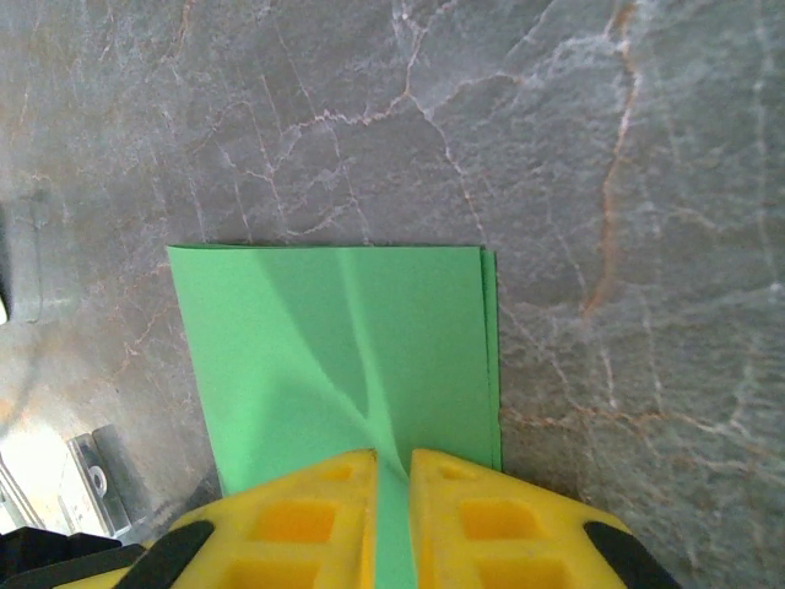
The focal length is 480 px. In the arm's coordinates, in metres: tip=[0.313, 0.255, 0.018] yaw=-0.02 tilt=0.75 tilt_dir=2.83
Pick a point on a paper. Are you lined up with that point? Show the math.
Paper: pixel (331, 331)
Where the gripper would land if it went straight down: (401, 469)
Offset right in the image ≈ -0.017 m
Offset up in the image ≈ 0.025 m
Image right, in the arm's axes = (cos(yaw), sin(yaw)) = (cos(-0.02), sin(-0.02)) = (1.000, -0.020)
Image up, in the arm's axes = (-sin(yaw), cos(yaw)) = (0.020, 1.000)
Move = offset right · image right + offset up · image up = -0.017 · (1.000, -0.020) + 0.025 · (0.020, 1.000) = (-0.017, 0.025) m
Goal = tip + move = (0.313, 0.255) + (-0.017, 0.025) = (0.296, 0.280) m
Distance to move = √((-0.017)² + 0.025²) = 0.030 m
Lined up (within 0.02 m)? 0.030 ≥ 0.02, so no
